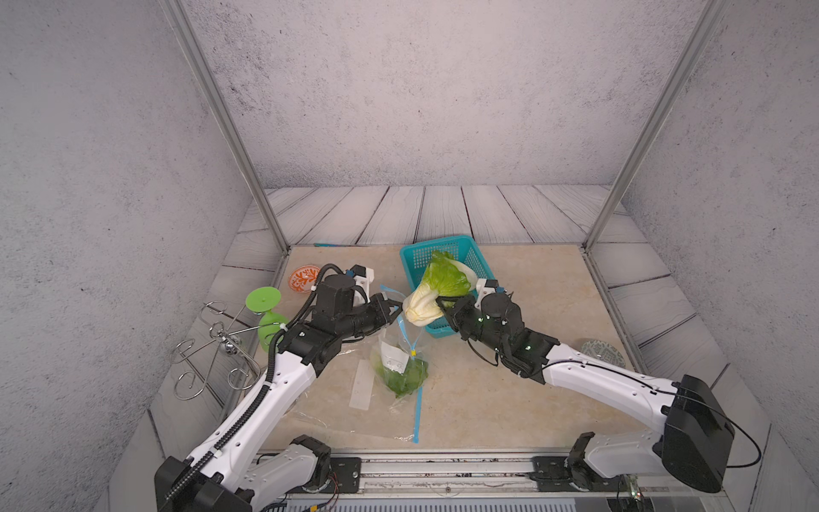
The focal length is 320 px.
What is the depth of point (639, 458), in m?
0.520
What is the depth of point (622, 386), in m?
0.475
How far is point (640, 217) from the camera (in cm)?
99.0
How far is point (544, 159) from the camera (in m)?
1.009
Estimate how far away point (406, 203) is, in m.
1.137
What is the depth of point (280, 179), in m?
1.055
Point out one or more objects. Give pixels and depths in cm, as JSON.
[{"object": "metal wire cup rack", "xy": [225, 334], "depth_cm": 64.6}]
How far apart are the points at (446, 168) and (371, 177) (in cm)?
24.7
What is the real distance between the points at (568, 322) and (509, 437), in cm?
42.2
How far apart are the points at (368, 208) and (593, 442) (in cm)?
92.6
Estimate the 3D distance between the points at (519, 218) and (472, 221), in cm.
17.1
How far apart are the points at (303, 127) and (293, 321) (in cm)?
62.6
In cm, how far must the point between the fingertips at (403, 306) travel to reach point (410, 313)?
4.0
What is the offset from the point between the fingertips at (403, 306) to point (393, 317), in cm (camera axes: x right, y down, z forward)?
-1.9, 1.7, -5.5
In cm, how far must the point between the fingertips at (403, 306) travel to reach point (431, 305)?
6.5
